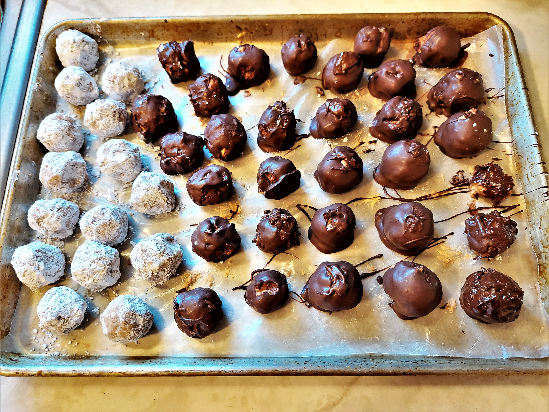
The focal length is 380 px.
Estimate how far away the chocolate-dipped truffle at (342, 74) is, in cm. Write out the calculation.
Opposite edges: (322, 72), (363, 72)
Actual size ≈ 3.9 cm
Size in pixels = 363 − 322 = 41 px
Distance = focal length × actual size ÷ size in pixels = 380 × 3.9 ÷ 41 = 36.1 cm
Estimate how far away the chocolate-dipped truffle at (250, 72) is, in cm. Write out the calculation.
Opposite edges: (246, 43), (246, 88)
Actual size ≈ 4.2 cm
Size in pixels = 88 − 43 = 45 px
Distance = focal length × actual size ÷ size in pixels = 380 × 4.2 ÷ 45 = 35.5 cm
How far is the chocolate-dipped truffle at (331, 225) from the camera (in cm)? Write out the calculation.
Opposite edges: (332, 204), (332, 253)
Actual size ≈ 3.9 cm
Size in pixels = 253 − 204 = 49 px
Distance = focal length × actual size ÷ size in pixels = 380 × 3.9 ÷ 49 = 30.2 cm
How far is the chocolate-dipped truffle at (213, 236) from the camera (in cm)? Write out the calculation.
Opposite edges: (191, 239), (240, 239)
Actual size ≈ 4.0 cm
Size in pixels = 240 − 191 = 49 px
Distance = focal length × actual size ÷ size in pixels = 380 × 4.0 ÷ 49 = 31.0 cm
